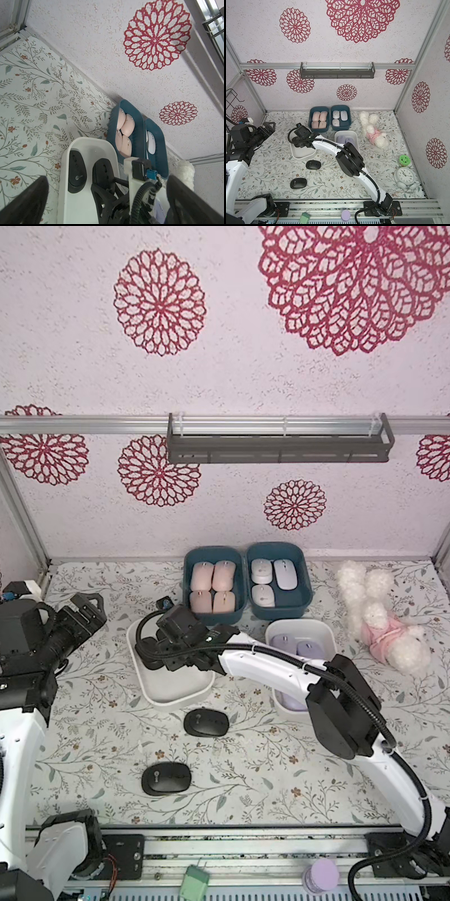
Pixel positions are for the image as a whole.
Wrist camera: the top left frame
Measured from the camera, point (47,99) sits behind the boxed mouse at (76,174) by 59 millimetres.
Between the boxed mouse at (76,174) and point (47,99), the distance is 220 millimetres.
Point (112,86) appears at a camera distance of 592 millimetres.
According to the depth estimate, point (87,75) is 565 millimetres from the camera.
